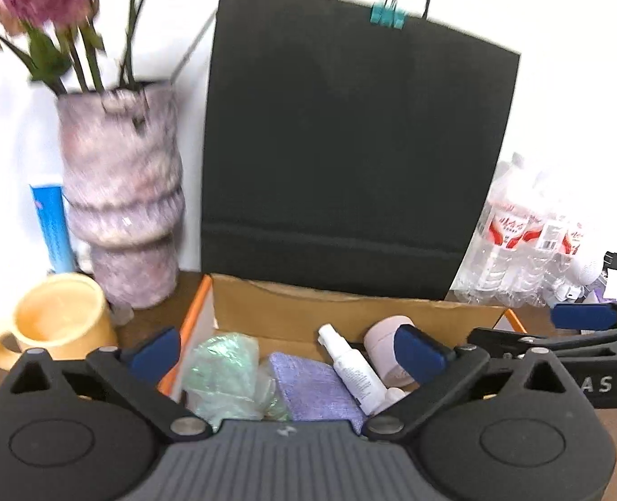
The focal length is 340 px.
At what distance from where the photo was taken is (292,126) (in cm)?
24.9

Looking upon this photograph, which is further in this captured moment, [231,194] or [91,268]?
[91,268]

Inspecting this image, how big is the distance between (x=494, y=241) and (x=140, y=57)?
0.492m

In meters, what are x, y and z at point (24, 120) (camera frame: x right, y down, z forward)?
(-0.393, -0.182, 0.319)

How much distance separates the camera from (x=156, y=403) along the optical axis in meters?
0.065

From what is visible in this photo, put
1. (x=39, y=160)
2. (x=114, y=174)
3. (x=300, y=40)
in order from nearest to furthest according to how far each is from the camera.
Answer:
(x=300, y=40)
(x=114, y=174)
(x=39, y=160)

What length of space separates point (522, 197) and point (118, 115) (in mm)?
458

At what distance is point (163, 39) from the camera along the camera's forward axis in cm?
29.7

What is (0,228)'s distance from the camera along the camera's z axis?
0.400 meters

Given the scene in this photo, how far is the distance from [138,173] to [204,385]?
189mm

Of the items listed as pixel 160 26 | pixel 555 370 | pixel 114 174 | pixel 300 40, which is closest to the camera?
pixel 555 370

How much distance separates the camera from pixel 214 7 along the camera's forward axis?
0.932 ft

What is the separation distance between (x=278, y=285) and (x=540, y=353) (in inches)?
10.02

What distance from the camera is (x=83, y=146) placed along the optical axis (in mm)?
233

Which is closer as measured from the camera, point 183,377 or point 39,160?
point 183,377

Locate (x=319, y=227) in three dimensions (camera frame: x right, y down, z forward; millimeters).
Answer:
(9, -20, 293)

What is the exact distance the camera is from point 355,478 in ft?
0.150

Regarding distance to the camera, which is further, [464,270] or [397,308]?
[464,270]

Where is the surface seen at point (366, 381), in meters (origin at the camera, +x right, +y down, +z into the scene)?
(0.052, 0.115, 0.277)

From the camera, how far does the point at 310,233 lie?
0.295m

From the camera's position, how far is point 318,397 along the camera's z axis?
0.230 m

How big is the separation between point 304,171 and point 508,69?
203mm

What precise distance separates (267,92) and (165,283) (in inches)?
9.82
